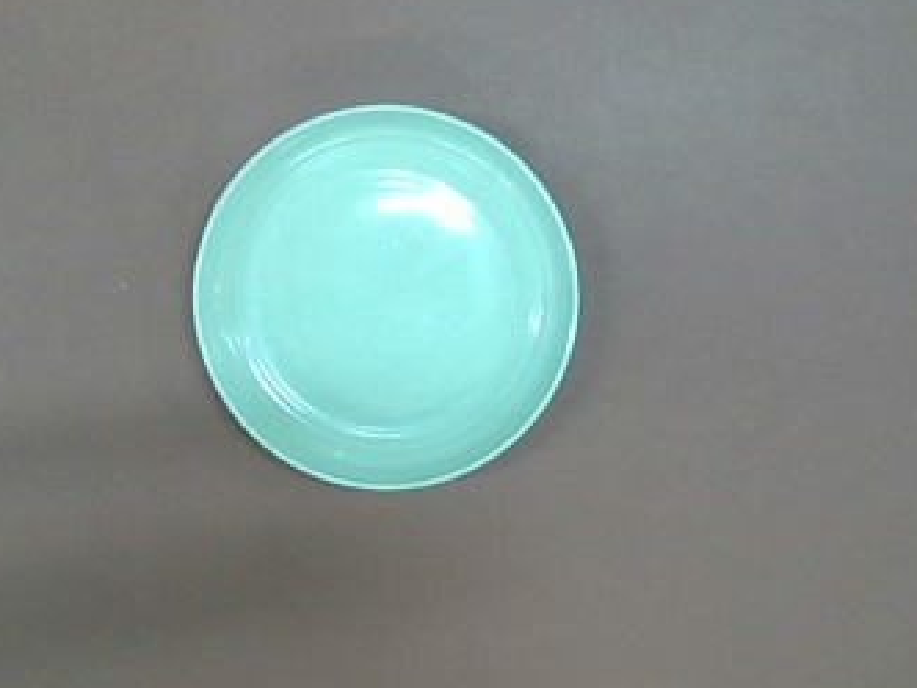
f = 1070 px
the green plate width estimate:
7.9 inches
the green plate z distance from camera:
22.4 inches
